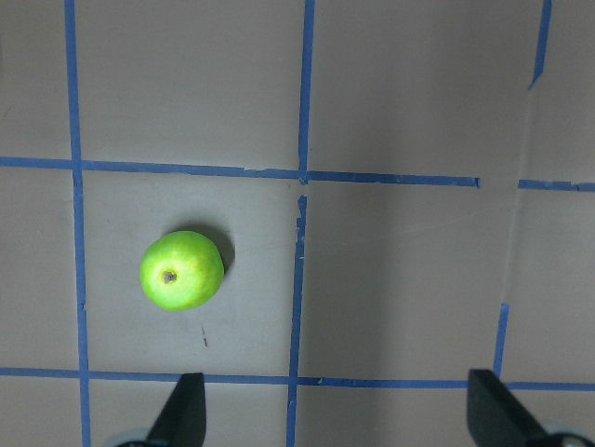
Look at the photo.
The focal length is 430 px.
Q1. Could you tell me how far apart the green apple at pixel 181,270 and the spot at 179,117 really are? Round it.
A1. Close to 16 centimeters.

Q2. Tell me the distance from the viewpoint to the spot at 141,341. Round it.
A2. Around 49 centimeters.

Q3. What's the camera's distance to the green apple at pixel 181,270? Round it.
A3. I'd estimate 41 centimeters.

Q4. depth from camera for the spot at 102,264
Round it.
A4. Roughly 47 centimeters from the viewpoint.

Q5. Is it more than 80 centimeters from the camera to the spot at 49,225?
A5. No.

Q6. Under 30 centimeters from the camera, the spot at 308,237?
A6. No.

